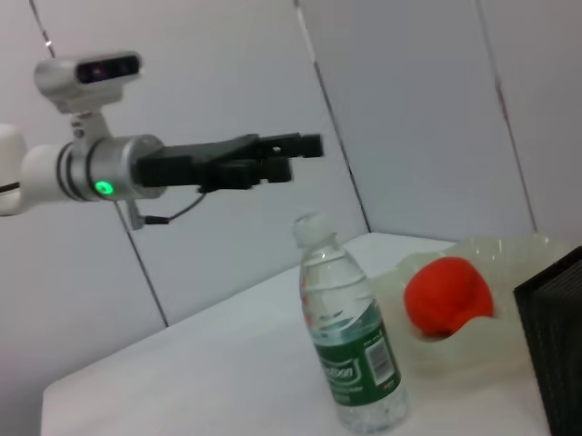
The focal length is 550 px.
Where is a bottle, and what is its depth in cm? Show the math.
Location: (350, 352)
Opposite edges: (310, 334), (380, 310)
Span in pixels = √((380 - 310)² + (334 - 310)²) = 74 px
Physical span ≈ 5.9 cm
Distance from the camera = focal length × physical span / span in pixels = 550 × 5.9 / 74 = 43.9 cm
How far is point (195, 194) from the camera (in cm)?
88.0
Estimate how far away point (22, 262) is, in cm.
78.9
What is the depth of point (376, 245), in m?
0.917
